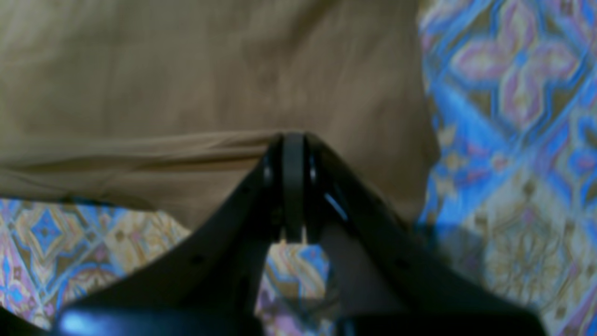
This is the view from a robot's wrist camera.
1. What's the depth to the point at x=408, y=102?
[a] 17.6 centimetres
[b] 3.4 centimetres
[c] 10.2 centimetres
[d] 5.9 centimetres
a
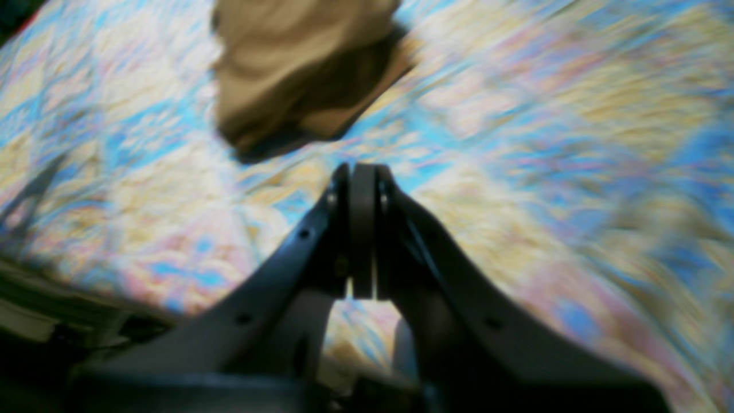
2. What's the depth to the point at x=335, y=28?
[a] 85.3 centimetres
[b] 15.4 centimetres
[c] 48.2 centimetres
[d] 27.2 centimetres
d
